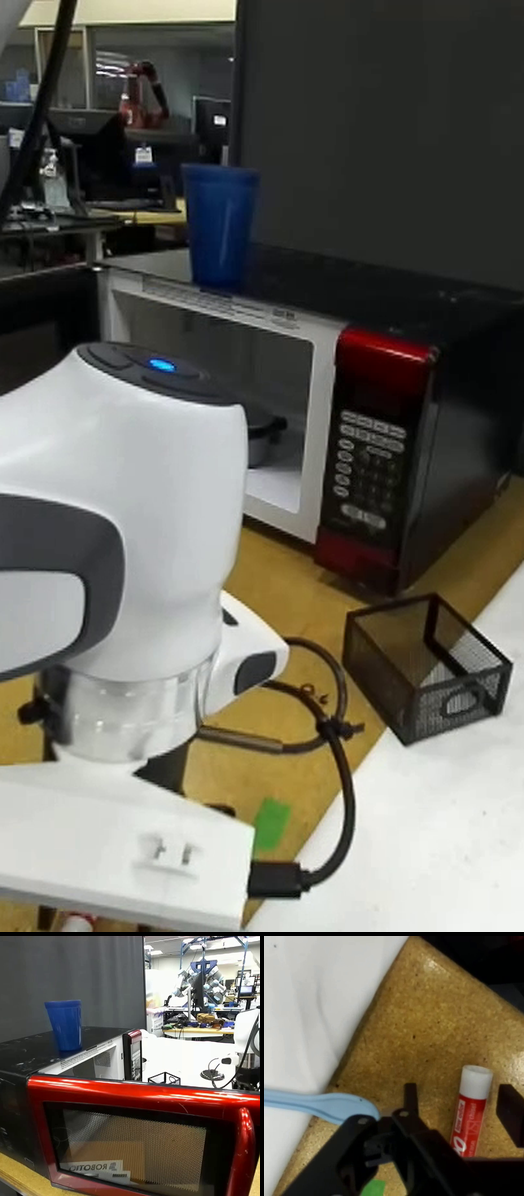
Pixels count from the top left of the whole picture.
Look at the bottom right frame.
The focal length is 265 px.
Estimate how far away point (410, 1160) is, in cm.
10.5
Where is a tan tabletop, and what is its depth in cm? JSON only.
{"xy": [433, 1019], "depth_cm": 14.9}
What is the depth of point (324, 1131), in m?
0.168
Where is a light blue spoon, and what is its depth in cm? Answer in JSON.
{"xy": [282, 1100], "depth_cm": 14.8}
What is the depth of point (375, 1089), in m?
0.158
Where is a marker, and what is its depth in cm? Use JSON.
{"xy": [473, 1113], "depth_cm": 14.9}
